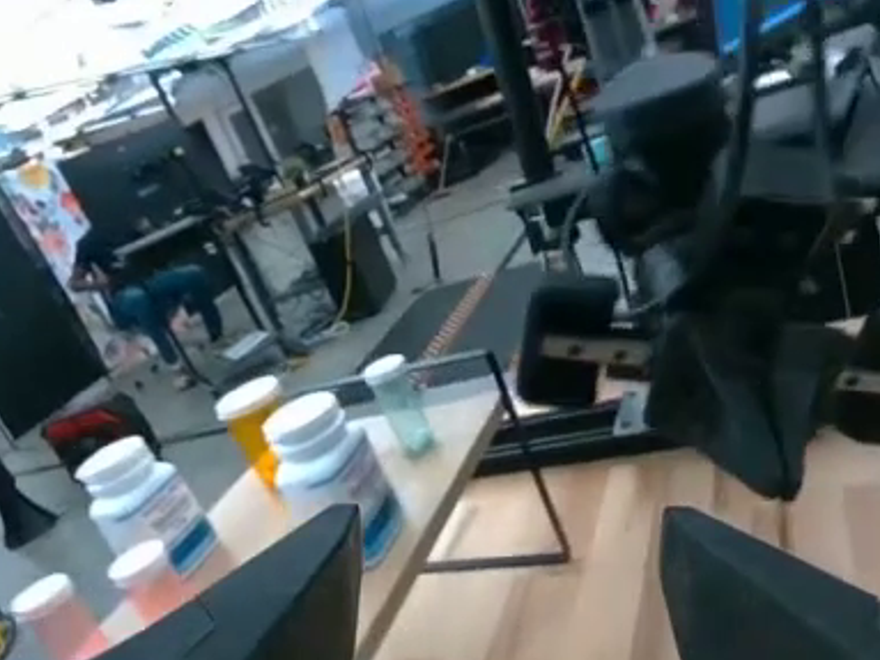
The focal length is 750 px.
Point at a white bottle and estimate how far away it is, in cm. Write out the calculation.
Pixel: (145, 504)
Edges: (103, 450), (189, 574)
Size in pixels = √((189 − 103)² + (574 − 450)²) = 151 px
Actual size ≈ 8.9 cm
Depth = focal length × actual size ÷ size in pixels = 750 × 8.9 ÷ 151 = 44.2 cm
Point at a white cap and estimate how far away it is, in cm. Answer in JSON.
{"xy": [49, 594], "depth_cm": 35.1}
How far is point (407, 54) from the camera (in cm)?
476.4
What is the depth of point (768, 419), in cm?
27.9
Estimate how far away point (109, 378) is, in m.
4.897
